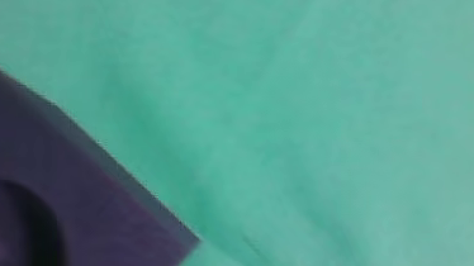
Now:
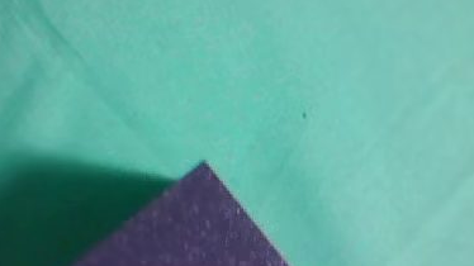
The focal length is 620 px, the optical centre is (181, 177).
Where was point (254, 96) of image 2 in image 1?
[79, 26]
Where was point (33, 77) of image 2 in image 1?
out of view
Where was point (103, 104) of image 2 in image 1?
out of view
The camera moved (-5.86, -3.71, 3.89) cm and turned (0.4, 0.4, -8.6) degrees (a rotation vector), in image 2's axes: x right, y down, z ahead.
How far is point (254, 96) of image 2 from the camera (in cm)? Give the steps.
Match in image 1: (79, 26)
Lens distortion: small
Corrected for the turn = (79, 26) rotated by (-0.4, -0.4, 8.6) degrees = (98, 17)
Disparity in x = 98 - 254 = -156 px
Pixels from centre = 98 - 181 = -83 px
Depth = (focal length * move right - pixels from centre * move ahead) / disparity = (620 * (-5.86) - (-83) * 3.89) / (-156) = (-3633.2 - (-322.87)) / (-156) = -3310.33 / (-156) = 21.2 cm
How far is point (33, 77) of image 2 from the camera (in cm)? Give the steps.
Match in image 1: out of view, so can't triangulate
Depth: about 21.5 cm
